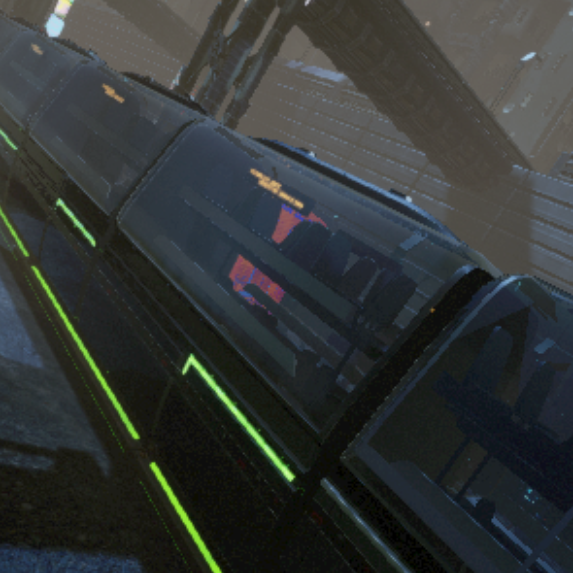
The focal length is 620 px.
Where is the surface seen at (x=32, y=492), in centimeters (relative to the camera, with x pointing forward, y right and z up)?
(885, -363, -299)

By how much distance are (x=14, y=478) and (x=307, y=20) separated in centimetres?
1911

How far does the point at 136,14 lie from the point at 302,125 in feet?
49.7

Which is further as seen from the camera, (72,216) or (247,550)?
(72,216)

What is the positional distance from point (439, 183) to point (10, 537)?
27.9 meters

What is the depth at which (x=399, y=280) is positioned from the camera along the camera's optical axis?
26.3ft

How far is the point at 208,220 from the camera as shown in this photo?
12.0 m

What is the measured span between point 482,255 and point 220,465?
2287 centimetres

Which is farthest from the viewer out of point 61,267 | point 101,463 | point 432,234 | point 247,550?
point 61,267

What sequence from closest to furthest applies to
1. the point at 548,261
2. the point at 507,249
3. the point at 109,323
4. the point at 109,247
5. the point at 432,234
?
the point at 432,234 → the point at 109,323 → the point at 109,247 → the point at 548,261 → the point at 507,249

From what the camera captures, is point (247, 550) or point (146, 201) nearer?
point (247, 550)

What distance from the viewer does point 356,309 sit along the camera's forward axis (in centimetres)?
806

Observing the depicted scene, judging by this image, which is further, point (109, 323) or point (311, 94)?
point (311, 94)

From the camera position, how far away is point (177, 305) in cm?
1052

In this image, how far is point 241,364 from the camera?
8691 millimetres

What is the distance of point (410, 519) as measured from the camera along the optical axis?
6.31 metres

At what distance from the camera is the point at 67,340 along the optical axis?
15091 millimetres

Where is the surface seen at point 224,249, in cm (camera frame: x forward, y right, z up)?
(1457, -133, 69)

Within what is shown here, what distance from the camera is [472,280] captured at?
7.14m

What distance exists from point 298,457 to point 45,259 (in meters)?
11.0

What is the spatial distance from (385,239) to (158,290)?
23665 mm

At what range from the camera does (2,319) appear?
14595mm

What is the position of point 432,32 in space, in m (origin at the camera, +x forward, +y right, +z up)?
(54.42, 12.06, 19.80)
